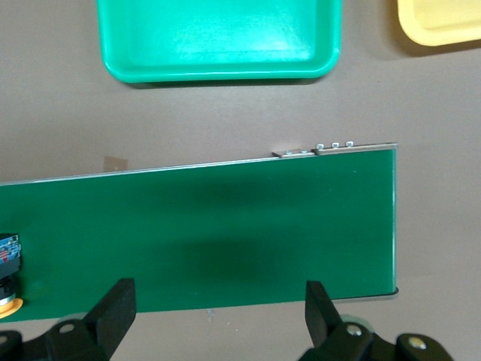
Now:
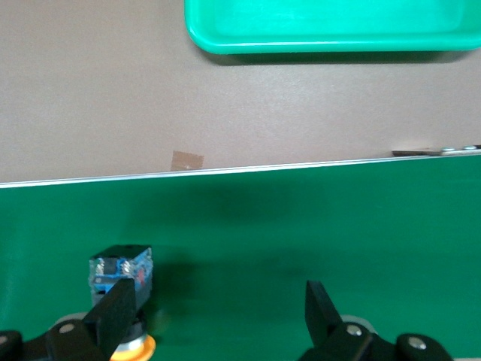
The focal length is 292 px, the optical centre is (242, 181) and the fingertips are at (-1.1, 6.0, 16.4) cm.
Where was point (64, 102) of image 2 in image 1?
[14, 118]
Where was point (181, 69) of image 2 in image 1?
[106, 92]
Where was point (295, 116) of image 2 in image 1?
[196, 127]
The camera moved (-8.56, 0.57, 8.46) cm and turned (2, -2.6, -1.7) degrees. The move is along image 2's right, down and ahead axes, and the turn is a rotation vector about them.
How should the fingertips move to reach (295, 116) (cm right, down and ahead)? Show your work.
In image 1: (196, 127)
Lens distortion: small
Without the rotation = (196, 127) rotated by (-2, 2.6, 1.7) degrees = (211, 137)
Parallax in x = 211 - 295 = -84 px
Pixels from centre = 211 - 242 = -31 px
Depth = (focal length * move right - pixels from centre * move ahead) / parallax = (292 * (-8.56) - (-31) * 8.46) / (-84) = (-2499.52 - (-262.26)) / (-84) = -2237.26 / (-84) = 26.6 cm
Right of the camera = (x - centre x) * depth / focal length = (295 - 242) * 26.6 / 292 = 4.8 cm
Down from the camera = (y - centre y) * depth / focal length = (116 - 181) * 26.6 / 292 = -5.9 cm
From the fingertips = (right, down, depth) - fingertips = (4.8, -5.9, 26.6) - (-1.1, 6.0, 16.4) = (5.9, -11.9, 10.2) cm
Is that point where the fingertips would close? no
